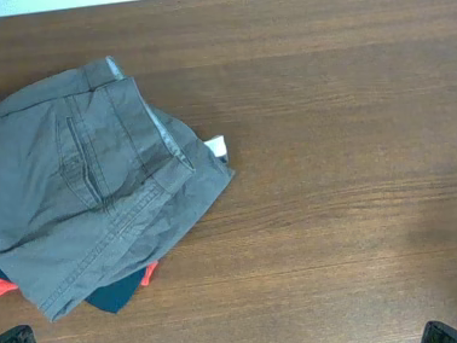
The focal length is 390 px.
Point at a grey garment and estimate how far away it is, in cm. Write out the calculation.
Location: (81, 179)
Opposite edges: (21, 90), (146, 263)
Size in pixels = sqrt((146 - 21)^2 + (263 - 90)^2) = 213 px
True size: about 26.4 cm
Distance from the camera = focal length * true size / size in pixels = 390 * 26.4 / 213 = 48.3 cm
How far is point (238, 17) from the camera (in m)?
0.64
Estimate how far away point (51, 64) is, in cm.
60.9
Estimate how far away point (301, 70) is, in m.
0.61
